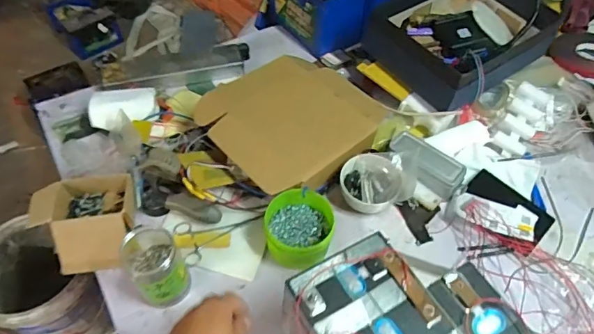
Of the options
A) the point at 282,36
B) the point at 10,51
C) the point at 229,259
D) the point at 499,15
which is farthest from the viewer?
the point at 10,51

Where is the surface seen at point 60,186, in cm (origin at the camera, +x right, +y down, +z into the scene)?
(-42.4, 3.6, 82.1)

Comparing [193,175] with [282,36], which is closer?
[193,175]

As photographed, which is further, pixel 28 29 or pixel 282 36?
pixel 28 29

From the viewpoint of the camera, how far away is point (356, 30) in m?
1.142

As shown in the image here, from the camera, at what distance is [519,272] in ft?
2.605

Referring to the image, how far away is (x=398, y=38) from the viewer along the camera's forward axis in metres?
0.981

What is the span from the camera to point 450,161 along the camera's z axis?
85.7 cm

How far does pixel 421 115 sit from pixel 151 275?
616 millimetres

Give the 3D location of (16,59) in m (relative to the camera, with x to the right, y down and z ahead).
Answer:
(-1.256, -0.482, 2.049)

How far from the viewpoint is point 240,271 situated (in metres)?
0.790

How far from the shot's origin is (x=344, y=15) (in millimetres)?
1080

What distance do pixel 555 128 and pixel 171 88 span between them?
0.854 m

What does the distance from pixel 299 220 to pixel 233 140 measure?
7.78 inches

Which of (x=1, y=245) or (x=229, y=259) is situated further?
(x=1, y=245)

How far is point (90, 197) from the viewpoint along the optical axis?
0.857 meters

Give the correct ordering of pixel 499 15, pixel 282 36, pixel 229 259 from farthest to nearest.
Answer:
pixel 282 36
pixel 499 15
pixel 229 259

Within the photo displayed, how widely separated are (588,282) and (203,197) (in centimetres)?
67.9

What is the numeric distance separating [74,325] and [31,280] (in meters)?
0.277

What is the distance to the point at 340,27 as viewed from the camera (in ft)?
3.603

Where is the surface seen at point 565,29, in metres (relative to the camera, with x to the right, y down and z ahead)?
(0.697, -0.357, 1.187)

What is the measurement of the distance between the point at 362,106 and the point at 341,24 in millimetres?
270

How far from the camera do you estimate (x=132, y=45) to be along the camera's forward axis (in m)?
2.169
